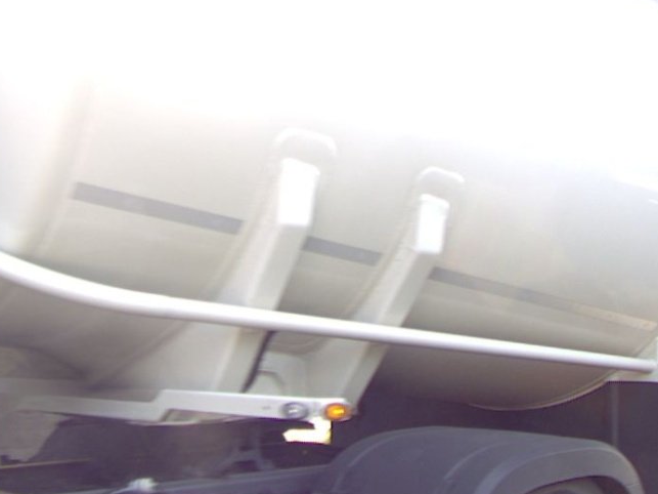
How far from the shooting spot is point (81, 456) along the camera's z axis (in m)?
4.89

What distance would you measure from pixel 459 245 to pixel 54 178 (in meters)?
1.51

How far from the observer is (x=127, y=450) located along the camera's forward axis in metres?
4.82

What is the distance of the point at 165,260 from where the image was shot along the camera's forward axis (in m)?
3.14

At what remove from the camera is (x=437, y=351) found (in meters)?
4.01

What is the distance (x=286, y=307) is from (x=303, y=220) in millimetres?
281

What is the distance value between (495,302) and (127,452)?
6.25 ft

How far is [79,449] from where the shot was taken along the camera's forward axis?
494 cm

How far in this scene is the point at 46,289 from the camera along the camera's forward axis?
11.2ft

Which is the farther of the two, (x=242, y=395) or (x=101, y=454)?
(x=101, y=454)

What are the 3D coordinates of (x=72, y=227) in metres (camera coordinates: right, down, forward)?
(-0.81, -0.06, 3.14)

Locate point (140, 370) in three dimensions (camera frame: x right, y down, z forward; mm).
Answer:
(-798, 505, 4226)

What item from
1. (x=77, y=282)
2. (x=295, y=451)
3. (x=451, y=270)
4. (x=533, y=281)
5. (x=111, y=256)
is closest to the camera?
(x=111, y=256)

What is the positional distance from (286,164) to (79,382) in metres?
1.64

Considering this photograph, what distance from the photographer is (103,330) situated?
3380 millimetres

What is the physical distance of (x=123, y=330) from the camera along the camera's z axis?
3.40 metres

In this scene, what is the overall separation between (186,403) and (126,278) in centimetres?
83

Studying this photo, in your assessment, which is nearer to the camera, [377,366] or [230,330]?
[230,330]

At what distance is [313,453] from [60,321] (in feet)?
6.47

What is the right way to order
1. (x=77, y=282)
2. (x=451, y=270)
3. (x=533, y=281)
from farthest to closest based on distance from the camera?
(x=533, y=281)
(x=451, y=270)
(x=77, y=282)

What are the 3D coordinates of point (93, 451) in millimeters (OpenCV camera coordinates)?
(-1171, 977, 4901)

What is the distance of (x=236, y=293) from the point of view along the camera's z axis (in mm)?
3117

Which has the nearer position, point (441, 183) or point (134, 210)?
point (134, 210)
